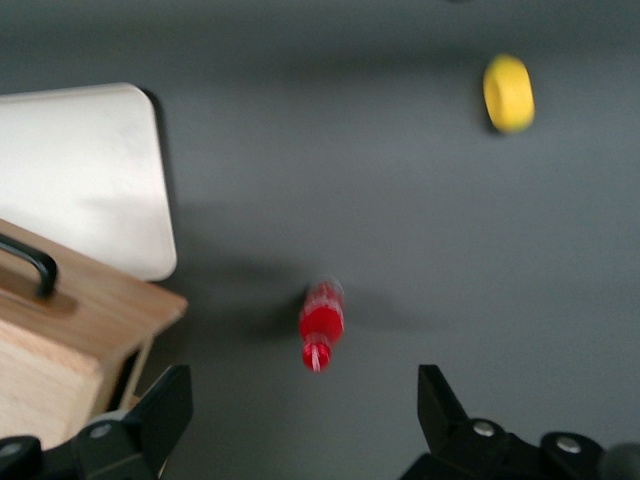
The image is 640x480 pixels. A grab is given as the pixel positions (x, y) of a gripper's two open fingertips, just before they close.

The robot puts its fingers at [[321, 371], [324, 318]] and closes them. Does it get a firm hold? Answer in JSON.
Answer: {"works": true}

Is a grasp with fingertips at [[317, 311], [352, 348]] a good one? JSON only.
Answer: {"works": false, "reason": "slips"}

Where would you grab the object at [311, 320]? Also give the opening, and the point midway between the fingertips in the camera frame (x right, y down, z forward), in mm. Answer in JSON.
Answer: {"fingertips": [[291, 343], [343, 339]], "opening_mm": 55, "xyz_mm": [-7, 107, 408]}

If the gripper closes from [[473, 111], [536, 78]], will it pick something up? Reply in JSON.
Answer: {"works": true}

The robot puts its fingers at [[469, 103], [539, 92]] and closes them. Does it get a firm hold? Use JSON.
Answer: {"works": true}

